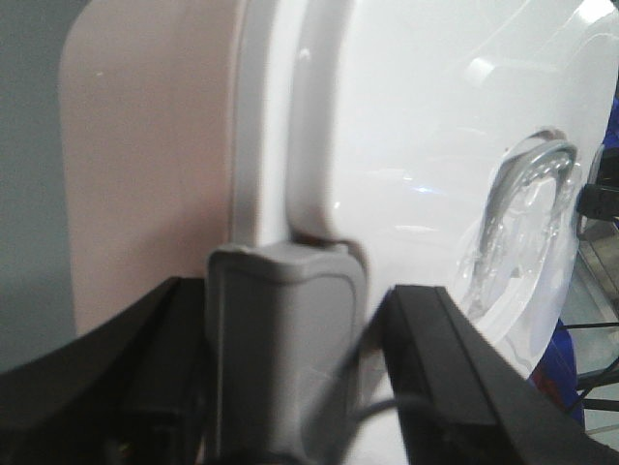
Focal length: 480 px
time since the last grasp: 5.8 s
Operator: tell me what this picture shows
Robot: it's a close-up of a glossy white object with a rounded edge, with a grey block and blurry black parts in front of it.
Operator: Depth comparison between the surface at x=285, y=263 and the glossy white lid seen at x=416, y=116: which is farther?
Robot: The glossy white lid seen at x=416, y=116
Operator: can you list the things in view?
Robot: there's a shiny white rounded object, a pinkish-beige surface beside it, a grey block, some dark blurry parts at the bottom and a bit of blue in the background.
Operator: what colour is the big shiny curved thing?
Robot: it's white.
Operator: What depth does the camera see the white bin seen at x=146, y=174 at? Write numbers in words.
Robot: Ten centimetres
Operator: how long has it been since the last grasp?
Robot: it's been 5.8 s since the last grasp.
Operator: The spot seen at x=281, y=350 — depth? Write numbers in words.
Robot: Nine centimetres
